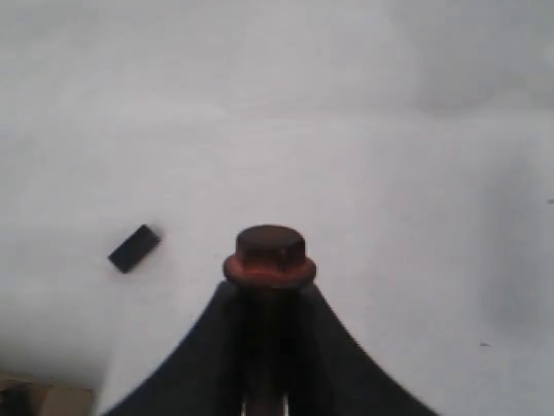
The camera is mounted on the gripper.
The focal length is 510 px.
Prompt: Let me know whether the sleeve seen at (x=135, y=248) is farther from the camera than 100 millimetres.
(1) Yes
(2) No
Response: 1

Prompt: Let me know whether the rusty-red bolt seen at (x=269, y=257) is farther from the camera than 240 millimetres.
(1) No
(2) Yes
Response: 1

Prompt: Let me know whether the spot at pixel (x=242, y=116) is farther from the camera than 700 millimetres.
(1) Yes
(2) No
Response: 2

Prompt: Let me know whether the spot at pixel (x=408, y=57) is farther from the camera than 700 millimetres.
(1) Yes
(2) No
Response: 2

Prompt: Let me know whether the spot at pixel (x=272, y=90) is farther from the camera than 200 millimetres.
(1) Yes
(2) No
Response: 1

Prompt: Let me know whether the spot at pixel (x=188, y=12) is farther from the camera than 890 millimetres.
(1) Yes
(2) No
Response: 2

